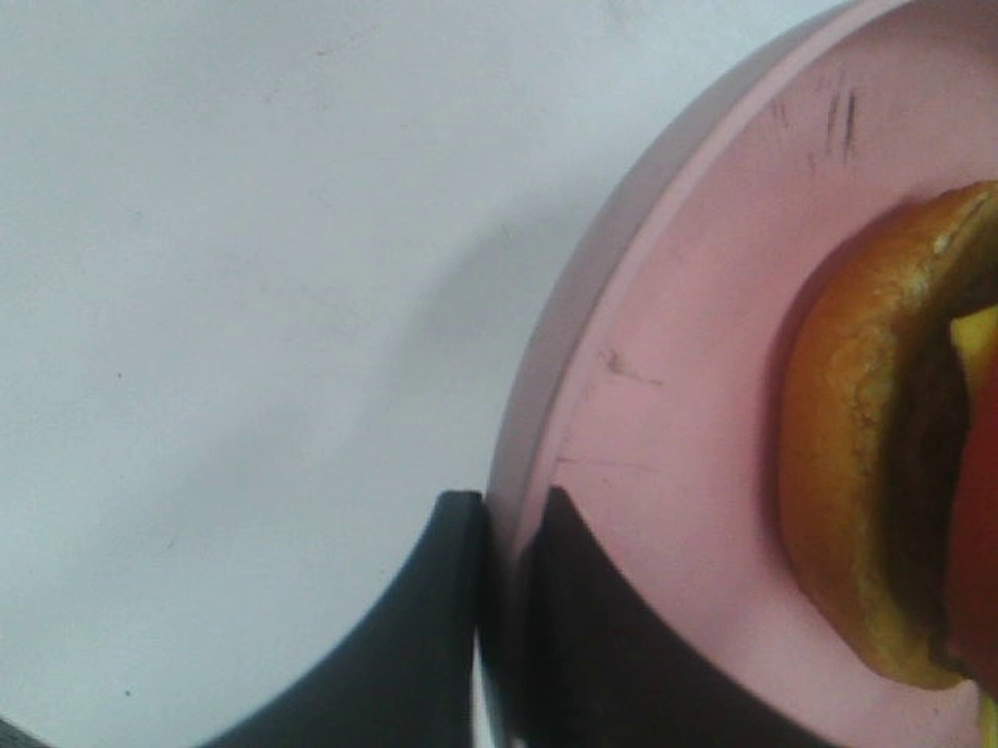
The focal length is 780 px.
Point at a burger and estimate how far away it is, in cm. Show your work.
Position in the image: (874, 452)
Endpoints: (888, 220), (888, 677)
Size in pixels = 677 - 220 = 457 px
True size ≈ 8.0 cm
Depth = focal length * true size / size in pixels = 780 * 8.0 / 457 = 13.7 cm
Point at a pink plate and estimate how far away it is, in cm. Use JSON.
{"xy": [655, 404], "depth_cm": 12.7}
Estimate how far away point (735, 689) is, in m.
0.068
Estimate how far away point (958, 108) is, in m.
0.139
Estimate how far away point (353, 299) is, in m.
0.257
